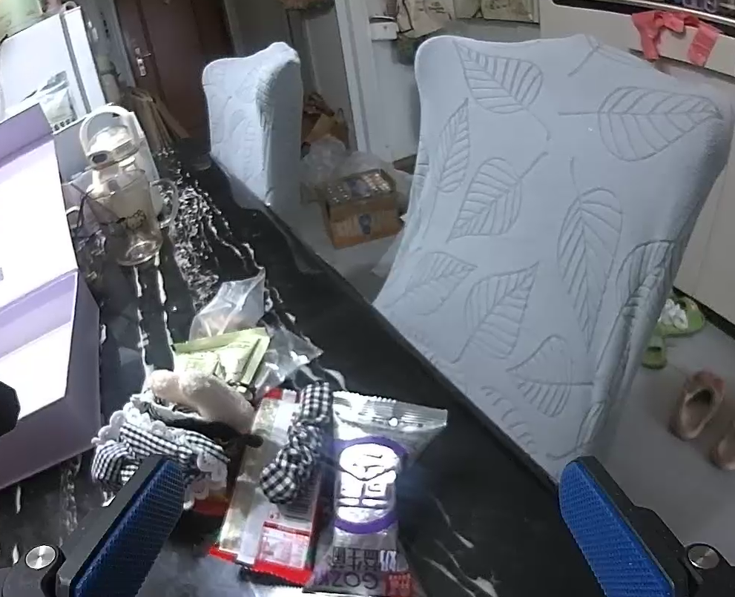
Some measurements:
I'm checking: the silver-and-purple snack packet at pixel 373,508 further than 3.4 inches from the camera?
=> Yes
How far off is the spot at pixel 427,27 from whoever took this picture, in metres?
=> 1.901
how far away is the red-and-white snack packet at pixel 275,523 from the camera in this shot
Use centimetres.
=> 24.0
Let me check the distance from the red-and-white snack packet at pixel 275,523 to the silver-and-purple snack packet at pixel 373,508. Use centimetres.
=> 6.9
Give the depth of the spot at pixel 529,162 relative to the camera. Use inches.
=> 20.1
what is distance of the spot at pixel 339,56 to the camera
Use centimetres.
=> 208.4
